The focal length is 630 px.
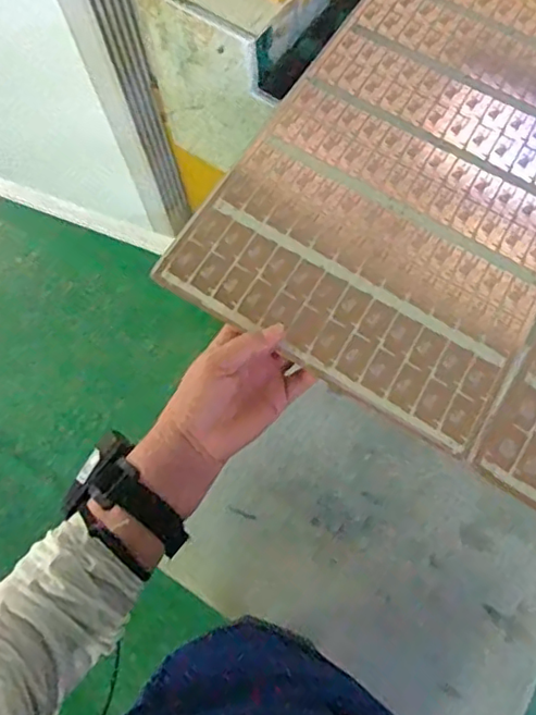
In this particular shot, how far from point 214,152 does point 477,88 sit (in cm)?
32.6

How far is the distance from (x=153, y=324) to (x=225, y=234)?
1063mm

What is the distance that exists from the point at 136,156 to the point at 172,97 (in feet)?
2.04

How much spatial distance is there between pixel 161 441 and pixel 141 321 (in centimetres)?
111.5

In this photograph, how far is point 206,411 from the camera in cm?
50.4

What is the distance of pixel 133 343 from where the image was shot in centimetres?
159.5

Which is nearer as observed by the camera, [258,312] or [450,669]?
[258,312]

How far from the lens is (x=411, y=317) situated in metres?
0.53

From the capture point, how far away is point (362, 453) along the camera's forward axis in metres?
0.98

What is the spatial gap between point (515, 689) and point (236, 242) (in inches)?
28.27

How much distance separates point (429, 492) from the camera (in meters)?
0.95

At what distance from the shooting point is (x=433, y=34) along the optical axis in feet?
2.00

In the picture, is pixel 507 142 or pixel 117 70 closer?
pixel 507 142

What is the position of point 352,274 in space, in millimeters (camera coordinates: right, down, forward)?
(74, -73, 537)

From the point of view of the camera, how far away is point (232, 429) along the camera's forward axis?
523 millimetres

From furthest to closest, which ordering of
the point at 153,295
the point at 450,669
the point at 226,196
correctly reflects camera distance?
the point at 153,295
the point at 450,669
the point at 226,196

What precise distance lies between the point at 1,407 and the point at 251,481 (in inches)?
34.52

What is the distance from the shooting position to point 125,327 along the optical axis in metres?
1.59

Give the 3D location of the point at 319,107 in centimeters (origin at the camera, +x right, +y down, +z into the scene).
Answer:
(5.0, -24.5, 58.6)

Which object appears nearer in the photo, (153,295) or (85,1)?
(85,1)

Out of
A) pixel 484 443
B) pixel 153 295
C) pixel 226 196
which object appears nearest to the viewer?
pixel 484 443

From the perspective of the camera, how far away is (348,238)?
0.55 metres

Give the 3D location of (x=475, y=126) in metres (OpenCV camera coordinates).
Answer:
(0.203, -0.225, 0.577)
